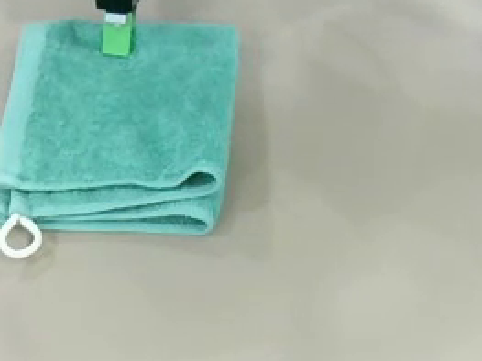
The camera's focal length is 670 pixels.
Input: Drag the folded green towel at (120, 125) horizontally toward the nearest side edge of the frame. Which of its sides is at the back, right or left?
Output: Right
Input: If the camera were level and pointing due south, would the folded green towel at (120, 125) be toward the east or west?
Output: East
